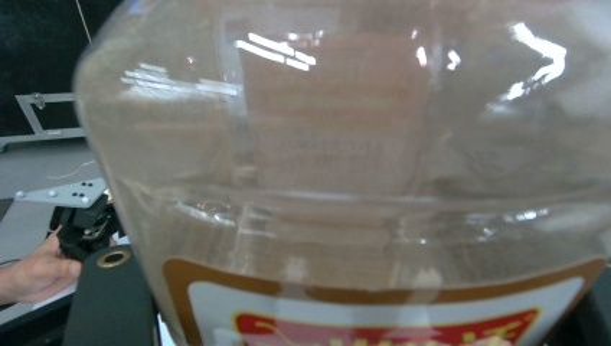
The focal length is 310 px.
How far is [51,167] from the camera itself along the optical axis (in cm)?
160.5

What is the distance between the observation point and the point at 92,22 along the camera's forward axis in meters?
1.407

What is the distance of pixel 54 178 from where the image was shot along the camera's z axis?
1550 millimetres

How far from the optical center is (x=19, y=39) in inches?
54.30

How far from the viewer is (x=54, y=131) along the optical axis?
165.5 centimetres

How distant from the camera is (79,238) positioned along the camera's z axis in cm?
36.4

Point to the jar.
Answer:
[360,180]

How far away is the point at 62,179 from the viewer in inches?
60.74

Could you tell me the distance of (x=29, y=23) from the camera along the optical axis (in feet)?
4.449
